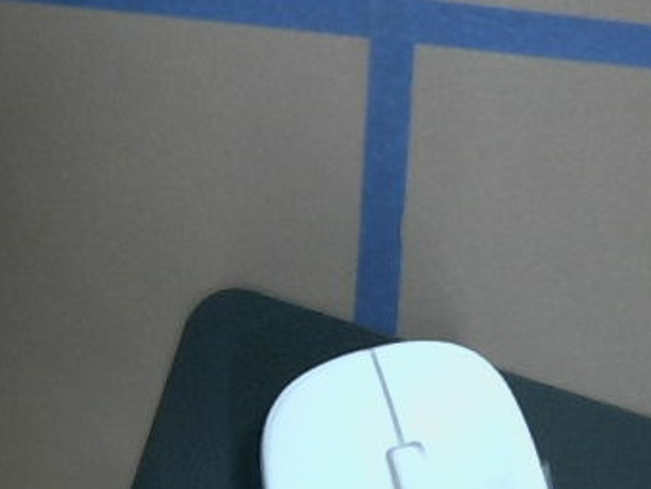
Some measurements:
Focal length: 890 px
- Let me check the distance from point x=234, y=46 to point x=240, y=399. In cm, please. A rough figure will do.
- 8 centimeters
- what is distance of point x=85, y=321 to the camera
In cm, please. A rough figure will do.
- 19 centimeters
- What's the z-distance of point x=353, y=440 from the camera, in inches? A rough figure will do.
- 7 inches
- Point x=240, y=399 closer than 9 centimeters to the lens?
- nope
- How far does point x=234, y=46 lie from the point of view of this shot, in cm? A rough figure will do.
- 20 centimeters
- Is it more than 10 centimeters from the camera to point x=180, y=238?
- yep
